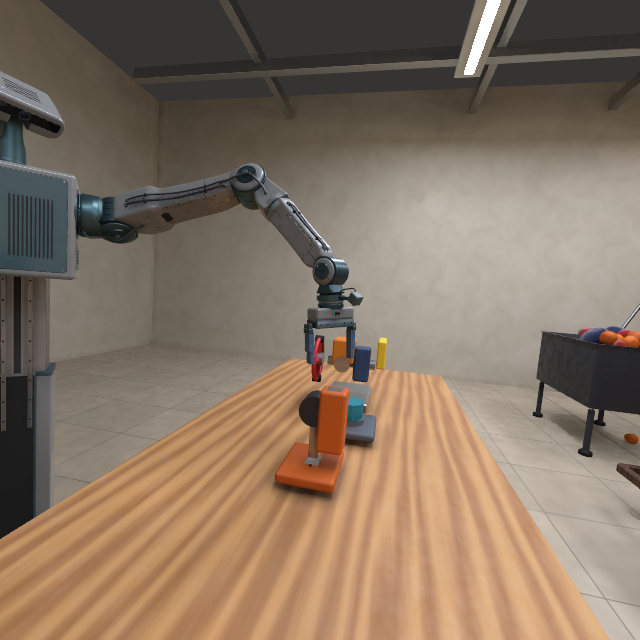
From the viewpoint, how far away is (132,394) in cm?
350.6

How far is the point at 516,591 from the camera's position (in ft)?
1.65

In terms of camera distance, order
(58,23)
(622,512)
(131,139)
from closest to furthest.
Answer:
(622,512)
(58,23)
(131,139)

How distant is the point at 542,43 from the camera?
3522mm

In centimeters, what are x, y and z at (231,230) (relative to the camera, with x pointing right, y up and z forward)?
(-156.2, 157.9, 588.2)

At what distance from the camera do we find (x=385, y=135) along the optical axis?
17.208 ft

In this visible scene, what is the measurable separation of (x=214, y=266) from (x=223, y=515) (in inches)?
228.31

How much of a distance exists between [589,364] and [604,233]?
3.02 meters

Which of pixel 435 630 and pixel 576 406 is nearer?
pixel 435 630

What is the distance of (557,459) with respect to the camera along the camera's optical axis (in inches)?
108.09

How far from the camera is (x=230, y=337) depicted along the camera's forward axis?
6.03 metres

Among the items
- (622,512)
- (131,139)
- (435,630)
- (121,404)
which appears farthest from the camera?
(131,139)

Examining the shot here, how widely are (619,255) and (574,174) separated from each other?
1.31m

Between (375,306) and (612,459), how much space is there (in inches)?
132.71

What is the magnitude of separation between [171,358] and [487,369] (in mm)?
4940

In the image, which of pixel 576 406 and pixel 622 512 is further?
pixel 576 406

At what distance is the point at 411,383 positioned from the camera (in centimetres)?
168.2

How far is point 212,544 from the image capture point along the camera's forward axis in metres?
0.55

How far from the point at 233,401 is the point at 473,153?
212.02 inches

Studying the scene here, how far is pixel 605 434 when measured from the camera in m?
3.40

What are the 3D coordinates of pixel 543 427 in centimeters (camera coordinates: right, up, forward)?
(232.0, -111.6, 346.0)

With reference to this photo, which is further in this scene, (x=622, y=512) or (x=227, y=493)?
(x=622, y=512)

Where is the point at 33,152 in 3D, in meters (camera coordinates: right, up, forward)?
(-3.468, 2.027, 4.035)
